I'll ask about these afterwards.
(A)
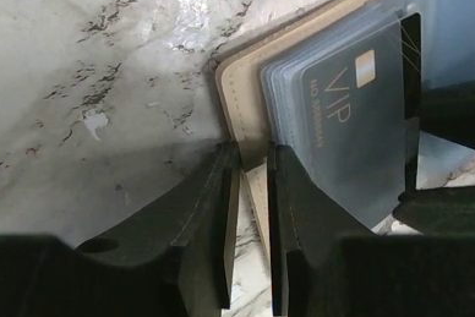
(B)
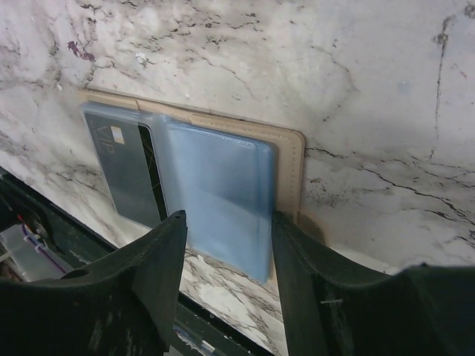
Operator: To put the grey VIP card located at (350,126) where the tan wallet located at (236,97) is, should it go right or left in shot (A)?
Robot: left
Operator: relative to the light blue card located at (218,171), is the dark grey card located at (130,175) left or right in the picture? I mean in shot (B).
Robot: left
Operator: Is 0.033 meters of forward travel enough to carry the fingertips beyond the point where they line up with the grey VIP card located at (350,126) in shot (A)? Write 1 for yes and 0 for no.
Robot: 1
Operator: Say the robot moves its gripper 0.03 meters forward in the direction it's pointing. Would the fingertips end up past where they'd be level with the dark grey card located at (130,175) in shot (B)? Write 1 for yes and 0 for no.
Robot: 0
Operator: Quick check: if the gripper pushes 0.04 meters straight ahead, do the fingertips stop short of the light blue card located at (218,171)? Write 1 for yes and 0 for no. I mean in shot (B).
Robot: 0
